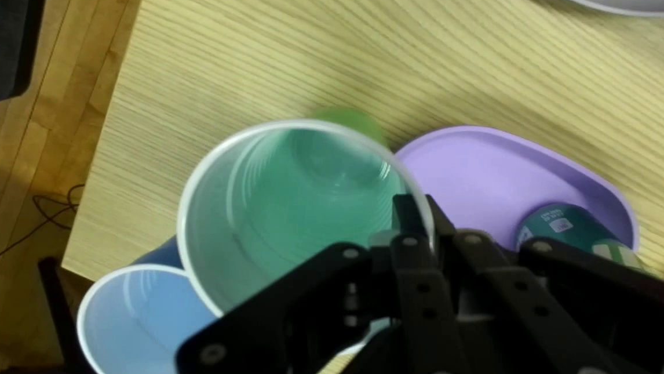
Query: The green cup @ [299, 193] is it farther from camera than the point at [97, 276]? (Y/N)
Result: N
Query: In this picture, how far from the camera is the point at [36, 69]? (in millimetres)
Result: 1049 mm
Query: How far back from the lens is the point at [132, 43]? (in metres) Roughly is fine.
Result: 0.28 m
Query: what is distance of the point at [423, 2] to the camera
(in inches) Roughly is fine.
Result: 10 in
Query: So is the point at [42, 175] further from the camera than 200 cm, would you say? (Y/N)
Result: N
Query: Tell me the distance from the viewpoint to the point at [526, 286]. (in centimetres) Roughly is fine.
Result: 10 cm
